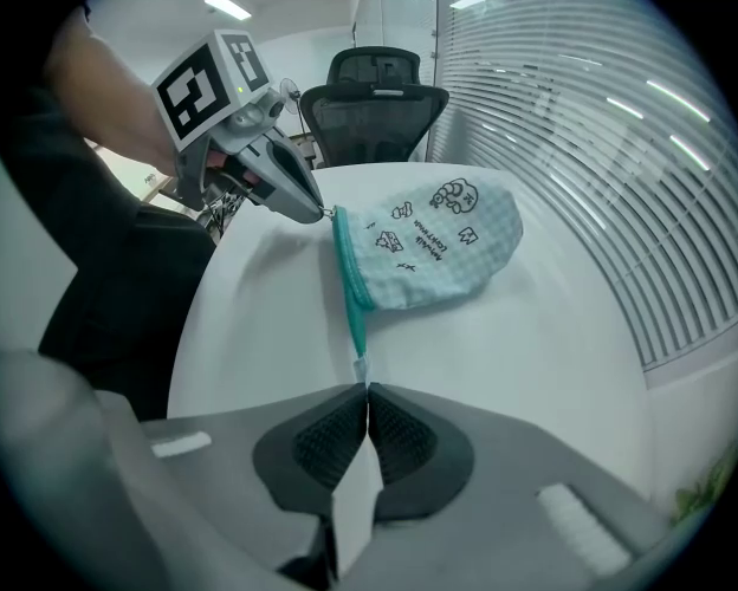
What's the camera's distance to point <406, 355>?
13.3 centimetres
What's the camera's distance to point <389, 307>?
14.4 centimetres
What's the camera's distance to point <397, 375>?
12.5 centimetres
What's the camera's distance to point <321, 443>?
6.3 centimetres
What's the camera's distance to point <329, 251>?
19.1 centimetres
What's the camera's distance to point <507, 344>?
13.3 centimetres
